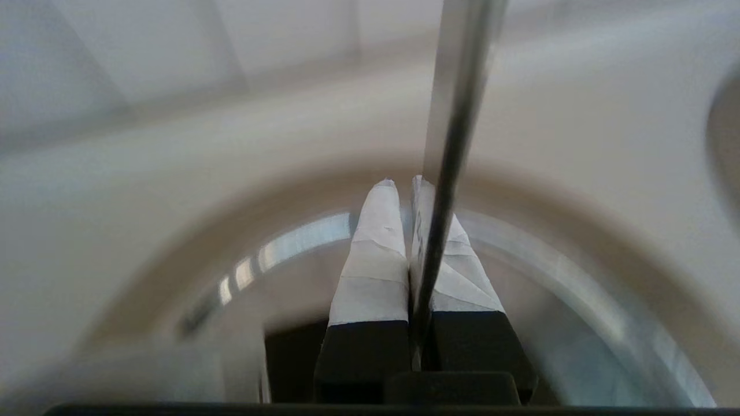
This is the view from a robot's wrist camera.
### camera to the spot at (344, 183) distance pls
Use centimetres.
Its depth is about 23.9 cm.

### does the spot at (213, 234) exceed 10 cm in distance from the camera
Yep.

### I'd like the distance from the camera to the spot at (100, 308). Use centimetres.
Its depth is about 20.4 cm.

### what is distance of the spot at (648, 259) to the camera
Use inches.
Maybe 7.7 in.

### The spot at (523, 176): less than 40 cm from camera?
Yep.

